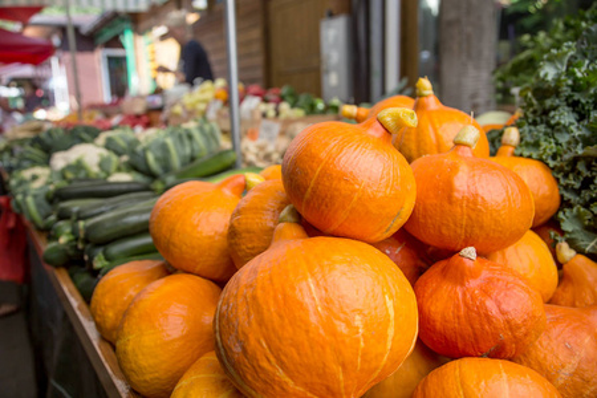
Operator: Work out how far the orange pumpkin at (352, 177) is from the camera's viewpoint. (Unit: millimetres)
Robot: About 731 millimetres from the camera.
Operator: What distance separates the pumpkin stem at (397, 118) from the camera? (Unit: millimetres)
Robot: Roughly 759 millimetres.
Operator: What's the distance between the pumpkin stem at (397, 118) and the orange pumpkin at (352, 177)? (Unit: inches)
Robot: I get 3.9 inches.
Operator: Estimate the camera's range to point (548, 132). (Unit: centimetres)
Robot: Point (548, 132) sits about 98.8 centimetres away.
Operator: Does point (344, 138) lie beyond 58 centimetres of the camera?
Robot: Yes
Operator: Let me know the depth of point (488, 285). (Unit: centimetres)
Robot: The depth is 73.1 centimetres.
